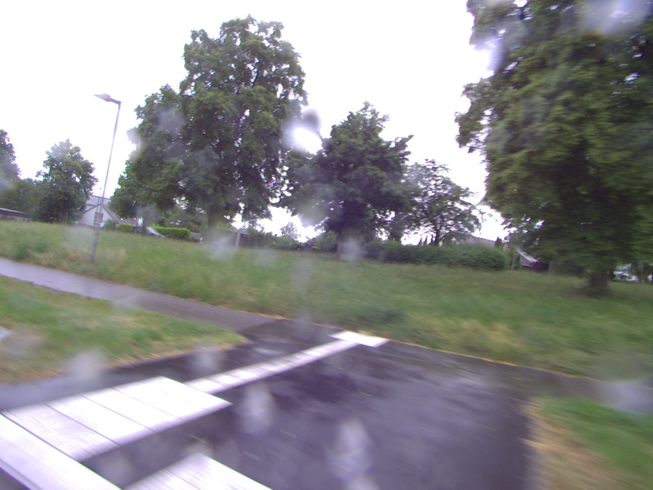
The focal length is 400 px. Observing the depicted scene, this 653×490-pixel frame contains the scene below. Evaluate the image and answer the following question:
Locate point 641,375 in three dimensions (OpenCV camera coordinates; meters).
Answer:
(5.20, 2.07, 6.75)

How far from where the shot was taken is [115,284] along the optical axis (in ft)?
35.2

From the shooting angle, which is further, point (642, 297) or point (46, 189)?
point (46, 189)

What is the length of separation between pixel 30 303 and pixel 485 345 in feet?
26.2

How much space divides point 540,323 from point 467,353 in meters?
1.99

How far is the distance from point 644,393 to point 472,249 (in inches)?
616

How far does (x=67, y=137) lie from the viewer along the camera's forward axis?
45.0 m

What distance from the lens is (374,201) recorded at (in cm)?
2332

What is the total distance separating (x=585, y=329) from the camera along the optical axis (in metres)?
7.95

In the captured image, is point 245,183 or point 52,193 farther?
point 52,193

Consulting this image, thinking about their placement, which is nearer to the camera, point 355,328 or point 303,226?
point 355,328

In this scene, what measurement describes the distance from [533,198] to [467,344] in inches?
251

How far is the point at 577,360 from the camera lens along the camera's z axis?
283 inches

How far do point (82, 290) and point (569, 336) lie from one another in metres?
10.7

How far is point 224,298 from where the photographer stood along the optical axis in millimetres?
9811

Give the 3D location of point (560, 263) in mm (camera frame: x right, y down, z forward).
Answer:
(7161, 552, 12536)

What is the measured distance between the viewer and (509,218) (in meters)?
12.7

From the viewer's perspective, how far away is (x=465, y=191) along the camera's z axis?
24.8m

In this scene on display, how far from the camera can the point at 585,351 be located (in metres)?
7.50

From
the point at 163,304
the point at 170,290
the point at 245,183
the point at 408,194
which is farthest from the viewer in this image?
the point at 245,183

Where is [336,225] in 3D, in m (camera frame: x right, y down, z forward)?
(0.48, -0.93, 20.15)

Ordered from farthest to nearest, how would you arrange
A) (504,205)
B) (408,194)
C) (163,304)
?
(408,194), (504,205), (163,304)

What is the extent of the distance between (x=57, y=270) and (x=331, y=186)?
11.8m
